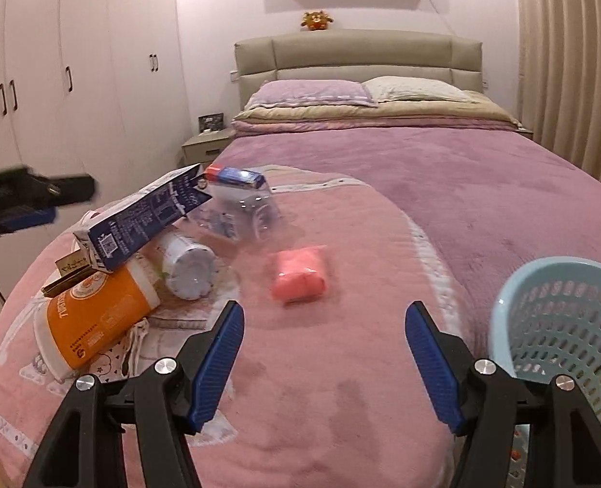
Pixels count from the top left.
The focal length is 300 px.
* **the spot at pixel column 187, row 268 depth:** 22.6 centimetres
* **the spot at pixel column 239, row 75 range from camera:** 184.9 centimetres
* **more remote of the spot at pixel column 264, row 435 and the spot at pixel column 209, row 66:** the spot at pixel column 209, row 66
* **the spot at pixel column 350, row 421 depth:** 14.7 centimetres
